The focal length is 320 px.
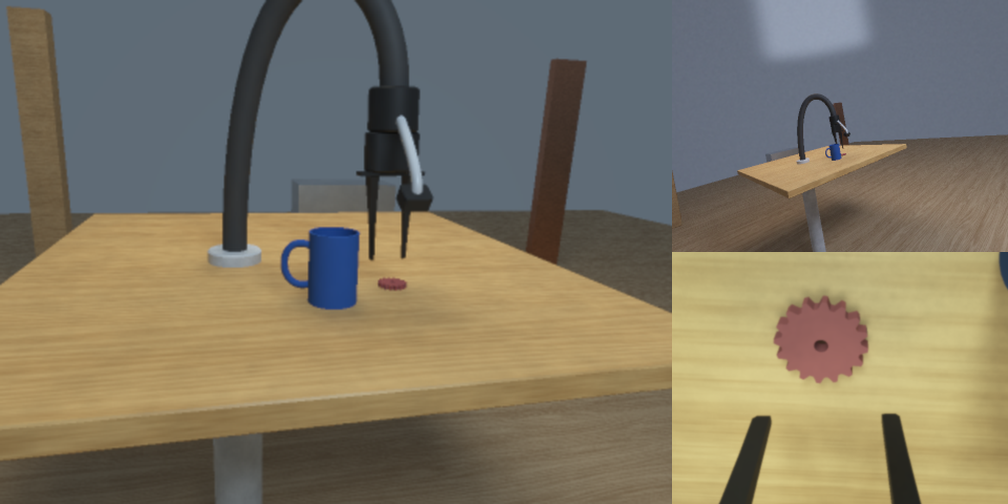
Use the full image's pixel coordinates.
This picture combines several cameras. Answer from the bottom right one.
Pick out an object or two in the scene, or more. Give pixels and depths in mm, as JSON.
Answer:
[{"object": "gear", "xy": [821, 327], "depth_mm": 141}]

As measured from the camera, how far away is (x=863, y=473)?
0.21 m

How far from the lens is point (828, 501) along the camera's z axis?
233 millimetres

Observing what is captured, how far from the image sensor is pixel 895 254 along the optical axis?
12.8cm

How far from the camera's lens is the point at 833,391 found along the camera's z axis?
0.17m

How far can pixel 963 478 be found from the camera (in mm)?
213

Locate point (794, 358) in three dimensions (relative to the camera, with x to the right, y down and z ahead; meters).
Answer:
(-0.021, -0.009, 0.152)

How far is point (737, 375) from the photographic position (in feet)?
0.55

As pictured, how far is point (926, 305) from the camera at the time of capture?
0.462ft

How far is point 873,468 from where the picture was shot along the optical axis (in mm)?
210

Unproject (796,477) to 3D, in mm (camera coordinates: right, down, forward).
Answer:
(-28, 65, 218)
